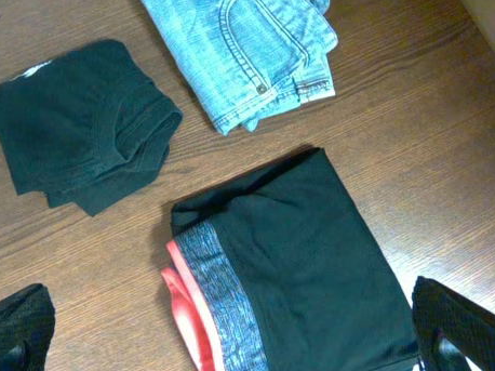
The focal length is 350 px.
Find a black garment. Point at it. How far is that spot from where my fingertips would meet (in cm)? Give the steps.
Where the fingertips would meet: pixel (217, 304), depth ≈ 9.5 cm
Black garment: pixel (85, 118), depth ≈ 33.7 cm
Ahead = object depth - fingertip depth = 33.7 - 9.5 = 24.2 cm
Right of the fingertips ≈ -12.7 cm
Down from the fingertips ≈ -9.0 cm
Distance = √(ahead² + right² + down²) = √(24.2² + (-12.7)² + (-9.0)²) = 28.8 cm
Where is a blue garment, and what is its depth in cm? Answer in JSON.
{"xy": [249, 35], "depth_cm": 35.1}
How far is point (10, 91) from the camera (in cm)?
34.4
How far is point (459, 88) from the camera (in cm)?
39.3
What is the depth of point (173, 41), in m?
0.353
